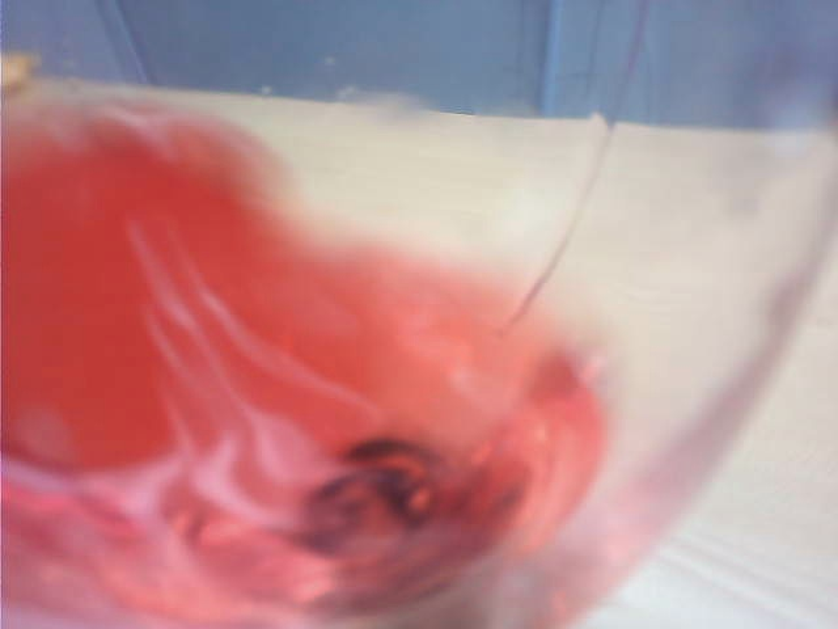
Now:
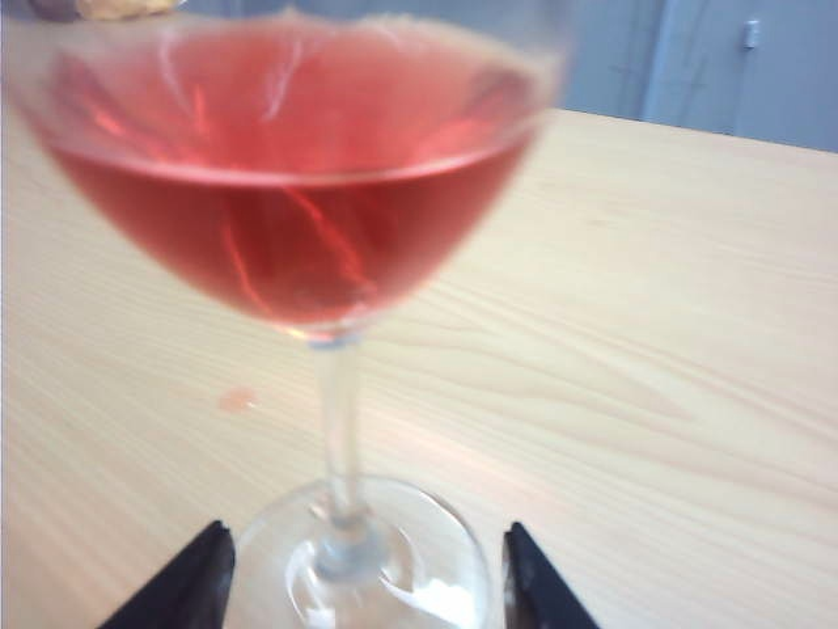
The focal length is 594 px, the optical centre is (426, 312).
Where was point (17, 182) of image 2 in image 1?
out of view
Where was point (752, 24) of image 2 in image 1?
out of view
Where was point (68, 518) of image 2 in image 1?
out of view
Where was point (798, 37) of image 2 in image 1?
out of view
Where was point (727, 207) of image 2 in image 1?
[625, 261]
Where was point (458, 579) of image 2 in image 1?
out of view
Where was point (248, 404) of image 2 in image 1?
out of view
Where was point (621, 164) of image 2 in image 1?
[516, 212]
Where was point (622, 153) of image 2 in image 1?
[517, 195]
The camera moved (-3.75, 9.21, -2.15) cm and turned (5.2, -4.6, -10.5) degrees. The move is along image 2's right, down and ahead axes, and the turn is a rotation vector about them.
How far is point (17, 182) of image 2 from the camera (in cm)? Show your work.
Same point in image 1: out of view, so can't triangulate
Estimated depth ≈ 41.2 cm
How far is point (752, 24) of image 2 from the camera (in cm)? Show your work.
Same point in image 1: out of view, so can't triangulate
Estimated depth ≈ 134.0 cm
